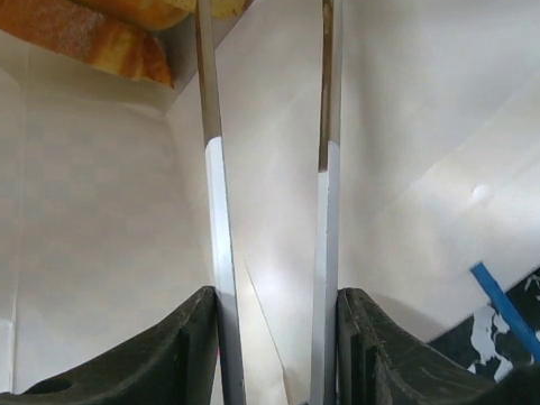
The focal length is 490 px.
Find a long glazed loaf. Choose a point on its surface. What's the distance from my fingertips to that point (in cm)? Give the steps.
Where the fingertips would meet: pixel (278, 296), depth ≈ 14.9 cm
Long glazed loaf: pixel (16, 0), depth ≈ 23.5 cm
Forward = object depth − fingertip depth = 23.5 − 14.9 = 8.6 cm
Right of the fingertips ≈ -13.3 cm
Down from the fingertips ≈ -13.4 cm
Straight-line distance = √(forward² + right² + down²) = √(8.6² + (-13.3)² + (-13.4)²) = 20.7 cm
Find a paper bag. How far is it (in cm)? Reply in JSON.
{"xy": [482, 163], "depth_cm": 20.3}
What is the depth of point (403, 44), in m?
0.213
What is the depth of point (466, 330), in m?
0.225
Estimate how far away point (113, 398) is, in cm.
6.5
